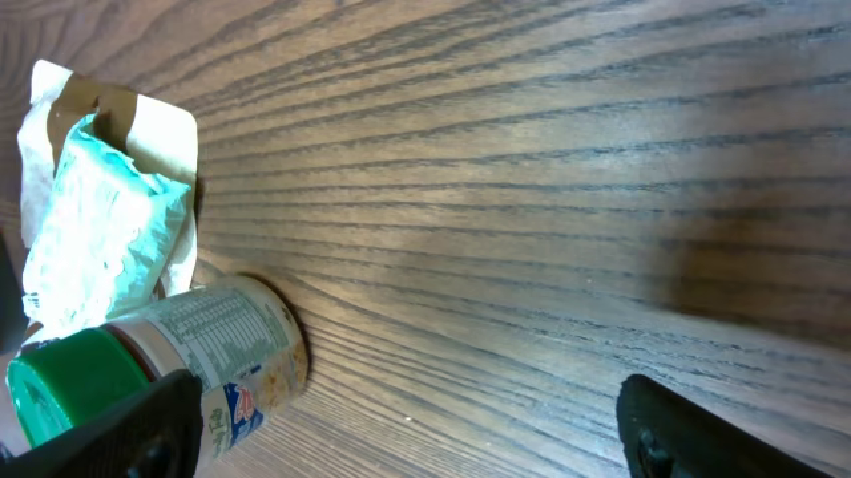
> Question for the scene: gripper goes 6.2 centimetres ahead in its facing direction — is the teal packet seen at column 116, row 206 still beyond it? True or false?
true
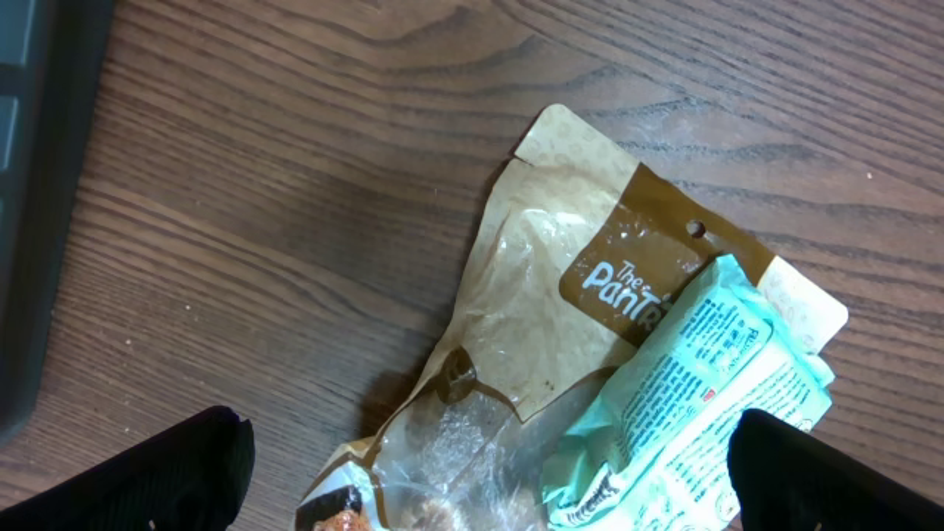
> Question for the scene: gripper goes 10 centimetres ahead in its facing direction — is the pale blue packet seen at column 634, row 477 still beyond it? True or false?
false
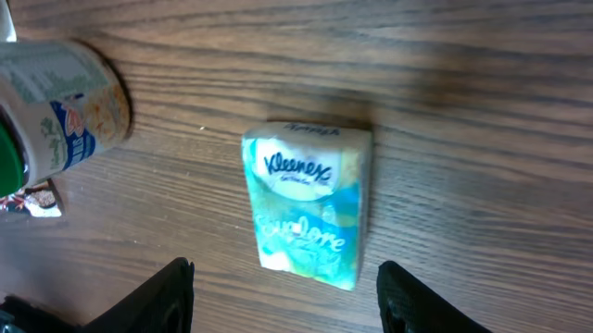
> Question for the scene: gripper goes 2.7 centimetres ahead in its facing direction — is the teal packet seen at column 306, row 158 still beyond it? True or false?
true
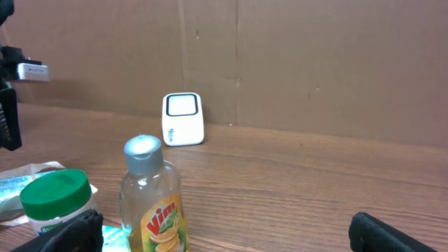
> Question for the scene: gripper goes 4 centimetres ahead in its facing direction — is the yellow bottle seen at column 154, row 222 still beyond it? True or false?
true
